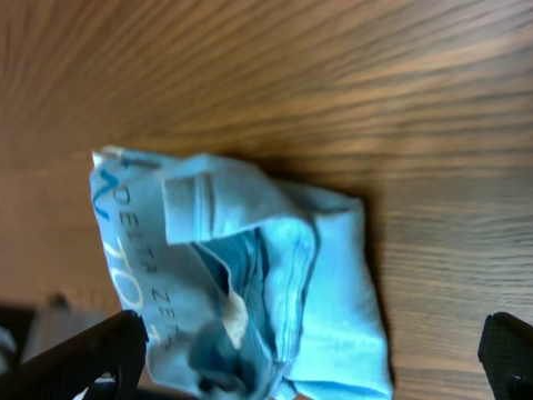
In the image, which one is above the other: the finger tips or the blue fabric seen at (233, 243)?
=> The blue fabric seen at (233, 243) appears above the finger tips in the image.
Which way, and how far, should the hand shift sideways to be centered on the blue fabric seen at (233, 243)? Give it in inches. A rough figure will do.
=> Should be 2 in left.
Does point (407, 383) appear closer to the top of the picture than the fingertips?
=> No.
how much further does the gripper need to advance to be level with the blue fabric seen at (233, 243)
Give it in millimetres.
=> 104 mm from the fingertips.
